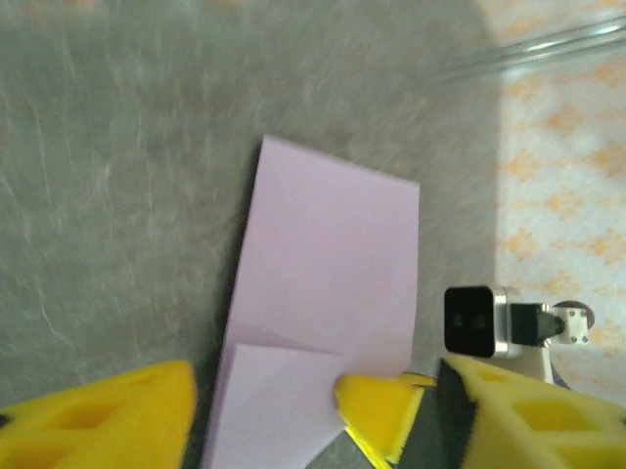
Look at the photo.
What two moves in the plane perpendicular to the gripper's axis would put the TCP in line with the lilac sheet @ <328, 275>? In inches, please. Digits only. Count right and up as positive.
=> (0.3, -1.4)
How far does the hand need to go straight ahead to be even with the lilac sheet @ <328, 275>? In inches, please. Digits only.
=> 4.2
